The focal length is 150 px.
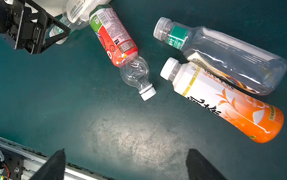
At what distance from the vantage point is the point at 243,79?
25.8 centimetres

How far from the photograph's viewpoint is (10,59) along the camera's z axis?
0.41m

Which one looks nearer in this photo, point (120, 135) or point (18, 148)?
point (120, 135)

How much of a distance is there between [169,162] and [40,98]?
1.226 feet

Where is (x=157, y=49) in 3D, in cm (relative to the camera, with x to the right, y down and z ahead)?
(2.9, -8.5, 33.2)

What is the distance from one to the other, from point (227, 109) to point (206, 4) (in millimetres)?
195

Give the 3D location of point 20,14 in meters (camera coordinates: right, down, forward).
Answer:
(-0.181, -0.103, 0.188)

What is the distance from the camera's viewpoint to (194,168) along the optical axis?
3.75 inches

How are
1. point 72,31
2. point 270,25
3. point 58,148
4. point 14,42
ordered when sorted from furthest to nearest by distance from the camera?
1. point 58,148
2. point 72,31
3. point 270,25
4. point 14,42

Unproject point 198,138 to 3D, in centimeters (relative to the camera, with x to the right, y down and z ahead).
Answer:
(10.6, 8.7, 32.6)

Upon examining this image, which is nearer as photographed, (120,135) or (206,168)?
(206,168)

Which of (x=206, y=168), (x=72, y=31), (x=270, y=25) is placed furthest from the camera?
(x=72, y=31)

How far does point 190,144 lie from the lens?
32.9 centimetres

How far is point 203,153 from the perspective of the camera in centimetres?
32.5

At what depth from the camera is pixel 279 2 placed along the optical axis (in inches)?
11.52

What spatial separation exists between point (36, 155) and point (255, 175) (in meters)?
0.52

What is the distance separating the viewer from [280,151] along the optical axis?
0.30m

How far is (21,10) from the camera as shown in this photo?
7.32 inches

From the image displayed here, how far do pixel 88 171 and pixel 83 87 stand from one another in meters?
0.20

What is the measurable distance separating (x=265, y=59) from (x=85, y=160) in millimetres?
410

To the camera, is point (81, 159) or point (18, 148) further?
point (18, 148)

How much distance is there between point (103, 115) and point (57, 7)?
28.2cm

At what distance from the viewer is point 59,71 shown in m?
0.38
